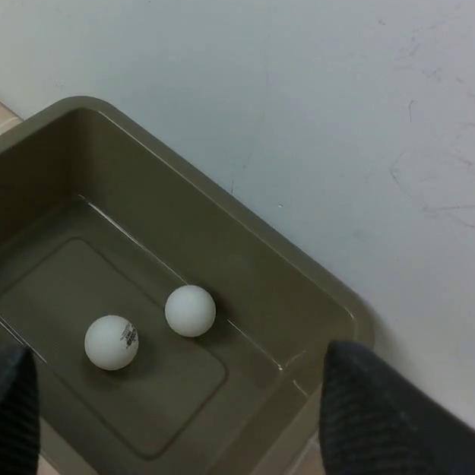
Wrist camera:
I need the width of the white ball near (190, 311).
Maybe 1.5 inches.
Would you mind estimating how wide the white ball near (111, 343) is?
1.5 inches, roughly.
